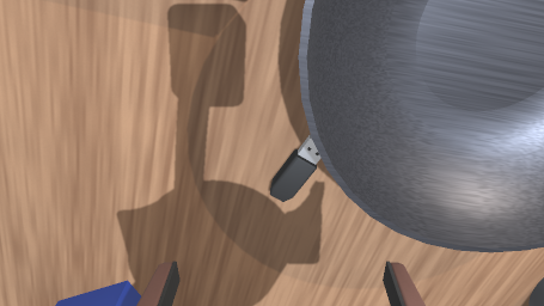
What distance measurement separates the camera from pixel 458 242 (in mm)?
171

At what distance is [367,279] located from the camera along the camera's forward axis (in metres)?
0.248

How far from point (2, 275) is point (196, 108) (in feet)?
0.636

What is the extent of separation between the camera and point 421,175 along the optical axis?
0.183 meters

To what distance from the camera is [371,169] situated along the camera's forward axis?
0.563 feet

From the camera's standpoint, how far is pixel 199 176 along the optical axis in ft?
0.694

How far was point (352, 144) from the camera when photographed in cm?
16.6

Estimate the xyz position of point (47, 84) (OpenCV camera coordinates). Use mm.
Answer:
(-114, -35, 187)

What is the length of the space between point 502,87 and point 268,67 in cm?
11.7

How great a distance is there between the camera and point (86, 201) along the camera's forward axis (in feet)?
0.732

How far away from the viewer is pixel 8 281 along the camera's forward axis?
26.0 centimetres

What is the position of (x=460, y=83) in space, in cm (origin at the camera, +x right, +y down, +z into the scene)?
(9.4, -3.5, 17.4)

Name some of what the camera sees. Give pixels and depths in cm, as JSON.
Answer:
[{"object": "plug", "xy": [295, 171], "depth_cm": 19.5}, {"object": "bowl", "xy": [490, 84], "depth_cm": 17.4}]
